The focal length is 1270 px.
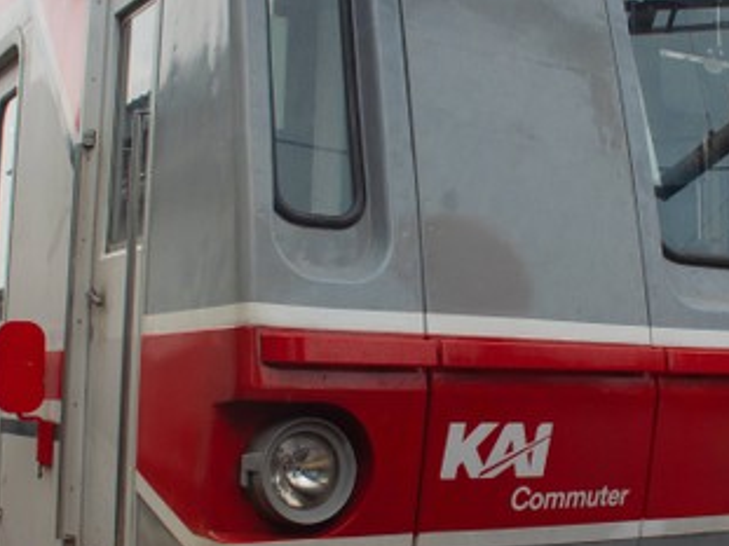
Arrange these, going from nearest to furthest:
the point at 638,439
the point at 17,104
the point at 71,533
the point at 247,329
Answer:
the point at 247,329 → the point at 638,439 → the point at 71,533 → the point at 17,104

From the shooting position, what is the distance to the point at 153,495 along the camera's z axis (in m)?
2.76

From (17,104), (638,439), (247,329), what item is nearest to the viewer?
(247,329)

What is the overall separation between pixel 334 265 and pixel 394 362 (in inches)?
9.1

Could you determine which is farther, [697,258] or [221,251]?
[697,258]

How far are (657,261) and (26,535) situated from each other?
2.09 meters

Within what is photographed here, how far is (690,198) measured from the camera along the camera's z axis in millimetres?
3200

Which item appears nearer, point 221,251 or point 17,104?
point 221,251

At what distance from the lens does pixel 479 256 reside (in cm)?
273

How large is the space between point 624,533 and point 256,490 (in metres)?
0.94

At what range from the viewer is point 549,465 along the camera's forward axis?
2.79 metres

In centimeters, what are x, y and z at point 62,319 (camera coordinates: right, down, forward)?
(-84, 13, 365)

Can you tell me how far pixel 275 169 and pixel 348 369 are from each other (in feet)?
1.43

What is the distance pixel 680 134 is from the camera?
3.25 meters

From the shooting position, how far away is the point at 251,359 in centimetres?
243

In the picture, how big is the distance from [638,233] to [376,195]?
0.71 metres

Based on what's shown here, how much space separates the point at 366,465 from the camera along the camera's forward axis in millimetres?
2597

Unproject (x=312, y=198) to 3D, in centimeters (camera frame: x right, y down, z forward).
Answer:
(-11, -16, 266)

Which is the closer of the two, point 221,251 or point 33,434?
point 221,251

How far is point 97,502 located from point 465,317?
4.11 feet

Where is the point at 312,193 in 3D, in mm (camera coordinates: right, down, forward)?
(-107, -167, 2666)

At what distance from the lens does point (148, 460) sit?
280 cm

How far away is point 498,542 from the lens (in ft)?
9.04
